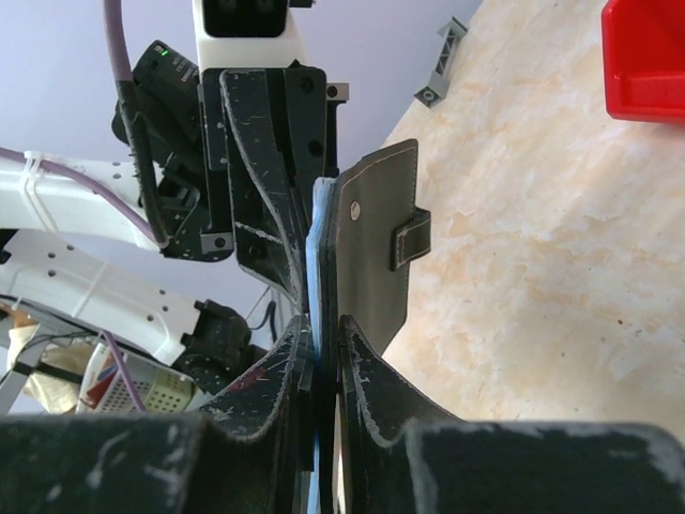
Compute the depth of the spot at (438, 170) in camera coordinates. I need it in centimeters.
approx. 53.4 centimeters
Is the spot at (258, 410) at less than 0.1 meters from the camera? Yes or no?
yes
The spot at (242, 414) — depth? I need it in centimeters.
approx. 7.2 centimeters
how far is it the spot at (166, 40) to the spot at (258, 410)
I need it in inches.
approx. 28.1 inches
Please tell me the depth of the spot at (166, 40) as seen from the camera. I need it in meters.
approx. 0.659 meters
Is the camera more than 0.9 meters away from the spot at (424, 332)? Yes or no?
no
